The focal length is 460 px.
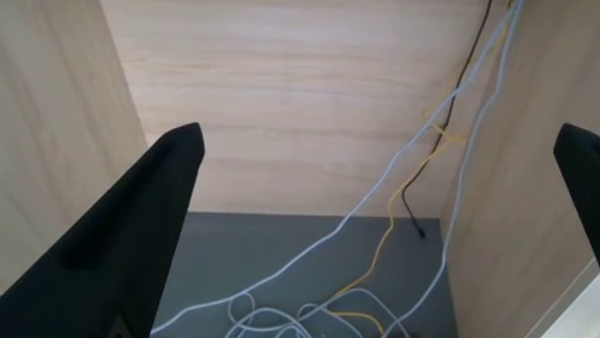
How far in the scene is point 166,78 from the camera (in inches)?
36.80

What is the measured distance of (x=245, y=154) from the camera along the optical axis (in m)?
1.085

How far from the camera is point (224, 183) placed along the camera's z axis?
3.827 ft

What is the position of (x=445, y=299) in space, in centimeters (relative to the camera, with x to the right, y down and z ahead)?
(35.4, 31.8, 109.3)

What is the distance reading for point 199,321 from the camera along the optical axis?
1.089 metres

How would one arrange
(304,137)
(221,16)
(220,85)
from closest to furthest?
(221,16), (220,85), (304,137)

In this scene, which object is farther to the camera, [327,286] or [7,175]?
[327,286]

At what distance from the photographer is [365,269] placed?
1139 mm

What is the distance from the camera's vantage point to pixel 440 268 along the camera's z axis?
1.134 m

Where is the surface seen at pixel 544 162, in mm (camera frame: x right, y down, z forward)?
(376, -8, 676)

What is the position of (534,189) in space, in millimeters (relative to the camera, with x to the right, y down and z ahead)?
(375, 35, 705)

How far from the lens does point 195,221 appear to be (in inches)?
48.83

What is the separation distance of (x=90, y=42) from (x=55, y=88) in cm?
12.6

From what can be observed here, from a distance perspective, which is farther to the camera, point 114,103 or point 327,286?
point 327,286

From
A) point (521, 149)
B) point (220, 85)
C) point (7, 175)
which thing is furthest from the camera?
point (220, 85)

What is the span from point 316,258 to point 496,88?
59.4 centimetres

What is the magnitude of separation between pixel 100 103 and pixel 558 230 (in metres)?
0.773

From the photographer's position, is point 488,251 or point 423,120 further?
point 423,120

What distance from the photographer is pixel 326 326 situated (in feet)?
3.511

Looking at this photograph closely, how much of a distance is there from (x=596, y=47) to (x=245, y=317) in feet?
2.901

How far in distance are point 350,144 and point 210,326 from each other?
0.518 metres

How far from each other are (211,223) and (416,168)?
0.542 meters

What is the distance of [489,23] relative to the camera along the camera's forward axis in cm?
79.0
